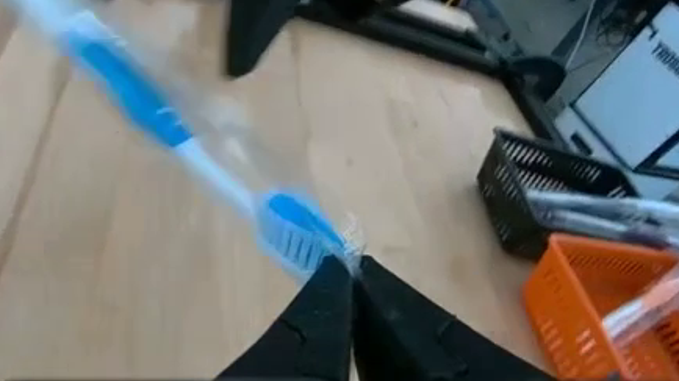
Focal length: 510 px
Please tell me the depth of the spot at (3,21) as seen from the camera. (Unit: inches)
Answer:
Around 14.3 inches
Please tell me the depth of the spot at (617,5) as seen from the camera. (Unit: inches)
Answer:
Around 103.8 inches
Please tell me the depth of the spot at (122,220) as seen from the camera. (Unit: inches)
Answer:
Around 11.6 inches
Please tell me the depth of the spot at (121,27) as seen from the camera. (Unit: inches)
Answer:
Around 16.5 inches
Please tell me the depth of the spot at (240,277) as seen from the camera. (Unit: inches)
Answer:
Around 12.0 inches
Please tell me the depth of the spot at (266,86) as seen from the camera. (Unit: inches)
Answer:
Around 17.7 inches
